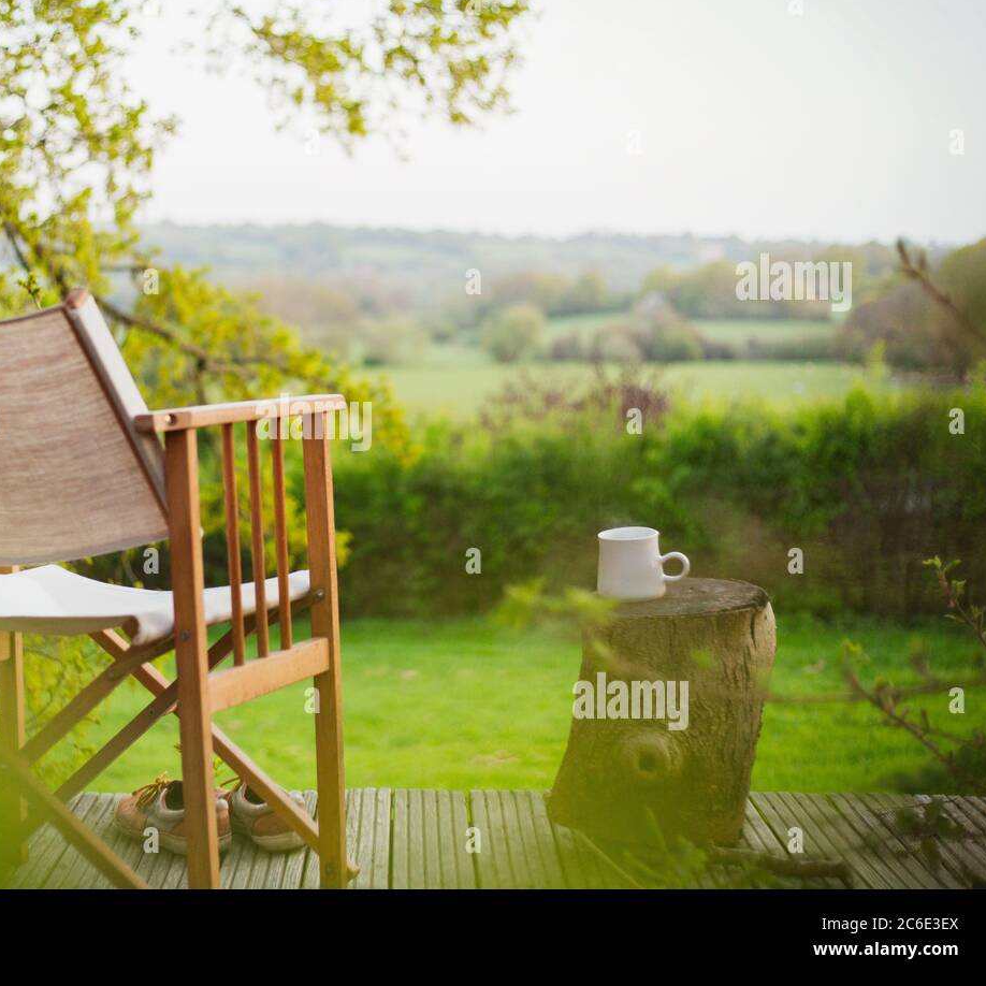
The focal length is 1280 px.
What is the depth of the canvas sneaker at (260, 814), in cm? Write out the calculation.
Edge pixels: (232, 789), (303, 848)
Actual span across the line of sight ~ 18.1 cm
Span in pixels = sqrt((303 - 232)**2 + (848 - 789)**2) = 92 px
Depth = focal length * actual span / span in pixels = 1280 * 18.1 / 92 = 251.8 cm
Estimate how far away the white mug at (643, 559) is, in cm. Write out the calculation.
Edge pixels: (597, 565), (690, 565)
Actual span across the line of sight ~ 18.5 cm
Span in pixels = 690 - 597 = 93 px
Depth = focal length * actual span / span in pixels = 1280 * 18.5 / 93 = 254.6 cm
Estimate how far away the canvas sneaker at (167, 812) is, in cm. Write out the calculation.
Edge pixels: (118, 802), (232, 836)
Actual span across the line of sight ~ 24.1 cm
Span in pixels = sqrt((232 - 118)**2 + (836 - 802)**2) = 119 px
Depth = focal length * actual span / span in pixels = 1280 * 24.1 / 119 = 259.2 cm
